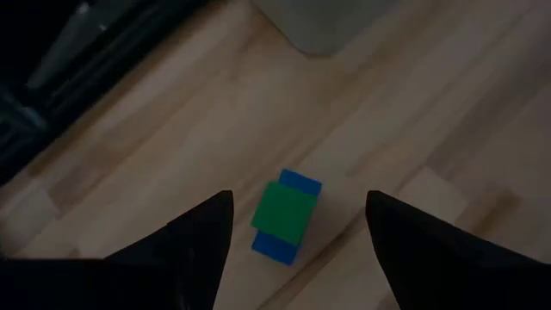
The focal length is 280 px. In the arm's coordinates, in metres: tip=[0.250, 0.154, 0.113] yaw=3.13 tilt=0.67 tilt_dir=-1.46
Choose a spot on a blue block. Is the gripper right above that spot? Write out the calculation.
Blue block: at (275, 247)
Spot straight below the gripper: (304, 221)
Gap right in the picture ≈ -0.021 m
Gap up in the picture ≈ -0.015 m
Picture right, in the arm's axes = (cos(yaw), sin(yaw)) = (cos(3.13), sin(3.13)) = (-1.000, 0.012)
Picture up, in the arm's axes = (-sin(yaw), cos(yaw)) = (-0.012, -1.000)
Move = gap right × picture right + gap up × picture up = -0.021 × (-1.000, 0.012) + (-0.015) × (-0.012, -1.000) = (0.021, 0.015) m
Goal = tip + move = (0.250, 0.154) + (0.021, 0.015) = (0.271, 0.169) m
Length of the move = √(0.021² + 0.015²) = 0.026 m
Lined up (within 0.02 m)? 0.026 ≥ 0.02, so no
